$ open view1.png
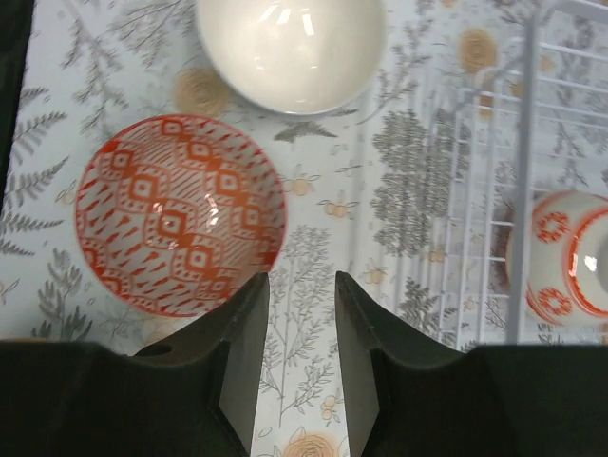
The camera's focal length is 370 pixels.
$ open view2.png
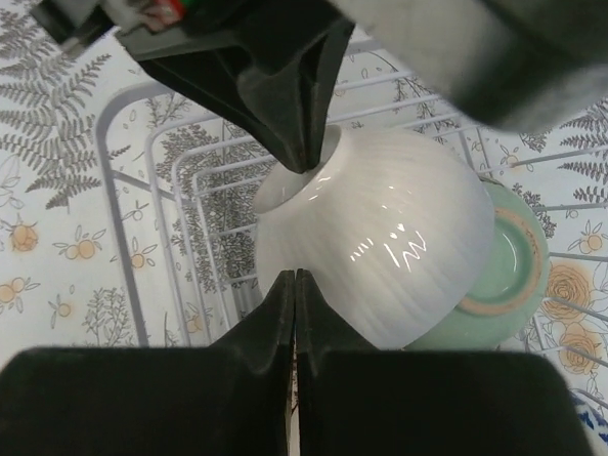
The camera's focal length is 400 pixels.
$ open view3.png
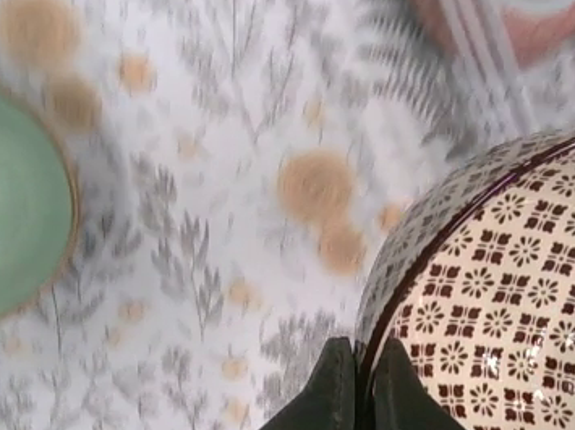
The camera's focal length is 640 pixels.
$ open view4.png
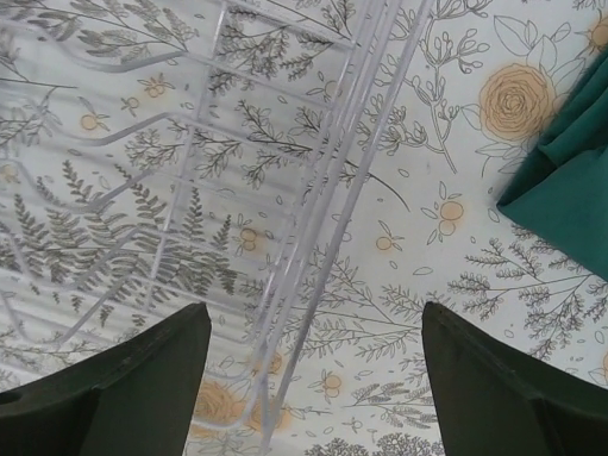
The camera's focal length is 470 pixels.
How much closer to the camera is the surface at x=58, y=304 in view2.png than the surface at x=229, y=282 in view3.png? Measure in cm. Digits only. 12.0
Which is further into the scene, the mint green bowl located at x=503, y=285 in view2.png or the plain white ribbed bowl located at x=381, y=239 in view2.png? mint green bowl
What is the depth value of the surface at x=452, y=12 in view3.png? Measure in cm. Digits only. 34.6
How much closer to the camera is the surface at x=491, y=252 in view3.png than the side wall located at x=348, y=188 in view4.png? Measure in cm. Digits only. 9.4
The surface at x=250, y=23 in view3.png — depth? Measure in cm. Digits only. 37.8
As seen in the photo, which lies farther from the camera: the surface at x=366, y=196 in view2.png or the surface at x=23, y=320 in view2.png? surface at x=23, y=320 in view2.png
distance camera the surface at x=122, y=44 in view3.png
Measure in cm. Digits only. 37.2
